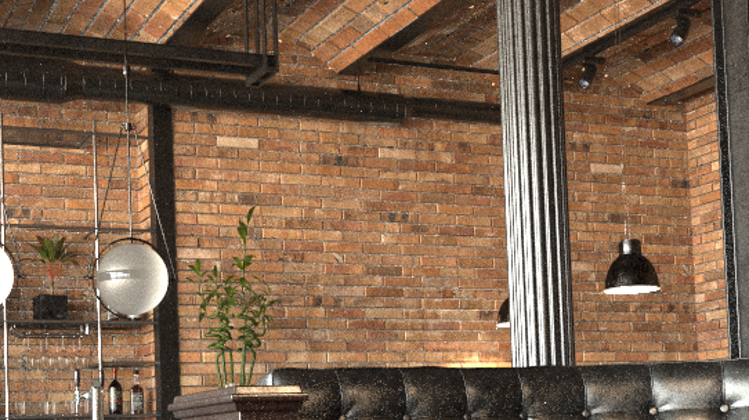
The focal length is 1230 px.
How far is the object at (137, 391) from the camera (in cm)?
765.6
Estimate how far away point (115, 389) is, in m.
7.56
